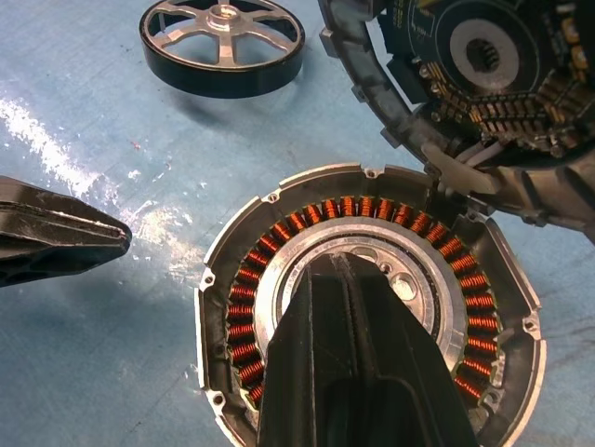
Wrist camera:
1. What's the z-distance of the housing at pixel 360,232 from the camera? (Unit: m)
approximately 0.121 m
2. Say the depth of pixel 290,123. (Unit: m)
approximately 0.193 m
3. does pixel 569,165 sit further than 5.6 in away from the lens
no
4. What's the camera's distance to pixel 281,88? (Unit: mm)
approximately 206 mm
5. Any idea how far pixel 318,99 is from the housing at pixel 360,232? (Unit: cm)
approximately 10.6 cm
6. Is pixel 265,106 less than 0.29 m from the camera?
yes
